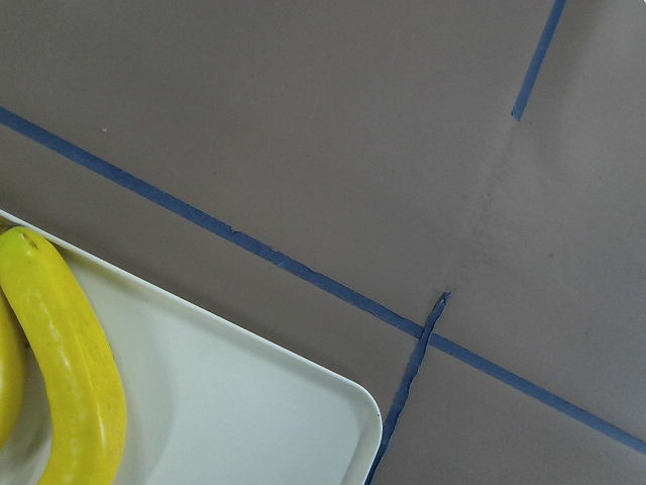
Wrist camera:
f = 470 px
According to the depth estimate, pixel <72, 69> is 32.3cm from the camera.
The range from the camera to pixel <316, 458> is 32.8cm.
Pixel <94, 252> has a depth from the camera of 31.3cm.
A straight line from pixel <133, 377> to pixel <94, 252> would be 8.7cm long.
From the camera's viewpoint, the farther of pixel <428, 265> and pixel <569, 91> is pixel <569, 91>.
